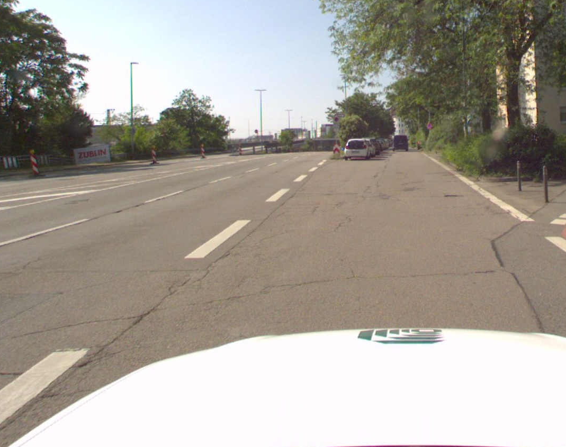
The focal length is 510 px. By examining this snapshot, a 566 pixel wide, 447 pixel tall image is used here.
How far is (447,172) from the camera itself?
794 inches

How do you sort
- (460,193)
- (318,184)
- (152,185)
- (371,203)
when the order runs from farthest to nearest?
(152,185) → (318,184) → (460,193) → (371,203)

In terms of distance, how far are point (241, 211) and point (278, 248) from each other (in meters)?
4.02

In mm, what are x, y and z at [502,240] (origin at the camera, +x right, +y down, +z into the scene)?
(3135, 280, 6967)

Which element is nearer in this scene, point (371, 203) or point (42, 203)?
point (371, 203)

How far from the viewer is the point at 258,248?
732 cm

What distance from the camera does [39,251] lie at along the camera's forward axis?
26.0ft

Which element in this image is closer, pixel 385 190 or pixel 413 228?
pixel 413 228

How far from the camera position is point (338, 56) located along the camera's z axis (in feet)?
69.6

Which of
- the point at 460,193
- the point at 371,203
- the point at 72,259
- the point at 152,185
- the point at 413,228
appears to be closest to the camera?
the point at 72,259

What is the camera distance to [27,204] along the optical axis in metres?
13.9

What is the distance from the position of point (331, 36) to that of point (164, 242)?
15.4m

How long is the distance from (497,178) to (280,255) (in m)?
11.3

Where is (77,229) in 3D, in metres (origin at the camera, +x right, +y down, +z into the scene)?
(-3.33, 0.01, 9.80)

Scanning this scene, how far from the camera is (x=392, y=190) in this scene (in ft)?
46.7

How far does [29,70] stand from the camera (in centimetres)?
4309

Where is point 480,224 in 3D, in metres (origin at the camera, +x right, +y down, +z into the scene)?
(3.31, 0.06, 8.20)

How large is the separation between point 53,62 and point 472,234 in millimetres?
43786

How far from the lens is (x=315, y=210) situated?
1087cm

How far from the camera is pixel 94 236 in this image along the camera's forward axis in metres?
9.03

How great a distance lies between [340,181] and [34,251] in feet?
36.9

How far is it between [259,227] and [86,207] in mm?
5723

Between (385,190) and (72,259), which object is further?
(385,190)
